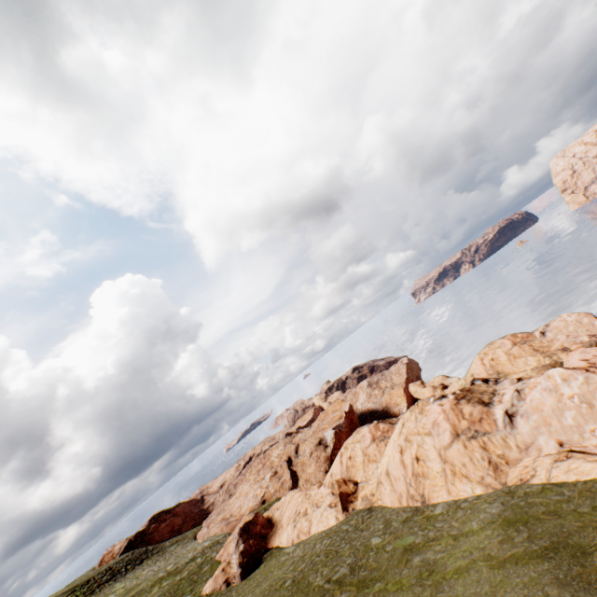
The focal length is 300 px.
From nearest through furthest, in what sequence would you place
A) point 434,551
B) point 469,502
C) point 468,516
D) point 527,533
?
point 527,533 → point 434,551 → point 468,516 → point 469,502

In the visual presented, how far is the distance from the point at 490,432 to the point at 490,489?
3644mm

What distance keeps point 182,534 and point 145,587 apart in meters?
28.9

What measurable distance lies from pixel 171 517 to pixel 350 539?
67.7 metres

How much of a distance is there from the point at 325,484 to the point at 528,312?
72605mm

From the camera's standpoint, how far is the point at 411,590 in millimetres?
13625

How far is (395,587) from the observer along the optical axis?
568 inches

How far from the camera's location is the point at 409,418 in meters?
26.5

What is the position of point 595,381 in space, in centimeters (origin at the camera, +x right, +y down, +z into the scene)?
(1855, 521, 1864)

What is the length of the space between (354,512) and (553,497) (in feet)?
55.0

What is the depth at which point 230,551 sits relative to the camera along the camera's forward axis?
3134 centimetres

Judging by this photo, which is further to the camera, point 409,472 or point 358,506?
point 358,506

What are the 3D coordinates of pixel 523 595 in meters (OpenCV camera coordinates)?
(7.17, 9.46, 9.50)

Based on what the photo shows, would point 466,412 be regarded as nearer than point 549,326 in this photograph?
Yes

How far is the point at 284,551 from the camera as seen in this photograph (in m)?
27.9

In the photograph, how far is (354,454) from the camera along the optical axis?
1444 inches

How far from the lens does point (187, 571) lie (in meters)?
35.1

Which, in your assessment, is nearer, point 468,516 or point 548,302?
point 468,516

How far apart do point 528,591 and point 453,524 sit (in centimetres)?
848

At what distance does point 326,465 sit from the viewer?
4825 cm

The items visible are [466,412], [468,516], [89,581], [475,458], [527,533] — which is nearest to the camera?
[527,533]

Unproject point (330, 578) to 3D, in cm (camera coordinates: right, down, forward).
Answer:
(189, 1643, 1750)

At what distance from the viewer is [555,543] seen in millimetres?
11336
